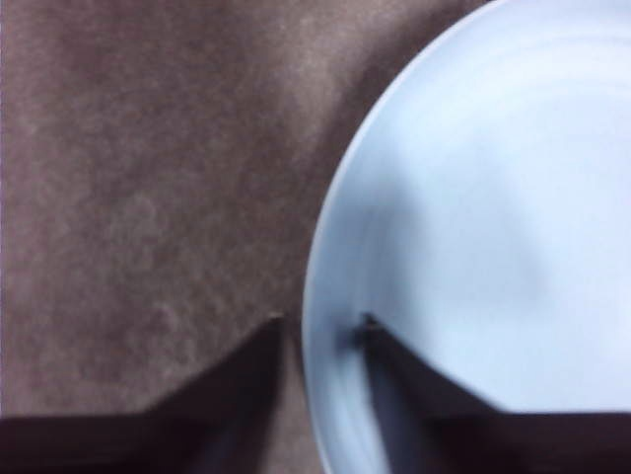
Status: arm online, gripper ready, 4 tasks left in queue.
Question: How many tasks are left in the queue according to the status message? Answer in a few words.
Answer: 4 tasks

Question: Report the horizontal and vertical correction that brings the gripper in line with the plate at (473, 227).
Answer: Right by 5.0 cm, then up by 2.3 cm.

Question: Estimate the distance from the camera to the plate at (473, 227).
Answer: 14.8 cm.

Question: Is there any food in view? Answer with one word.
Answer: No

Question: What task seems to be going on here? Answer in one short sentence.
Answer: The gripper seems to be grasping or releasing a pale plate by its rim.

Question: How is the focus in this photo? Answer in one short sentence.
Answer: The image is soft overall, and the gripper's fingers are especially blurry.

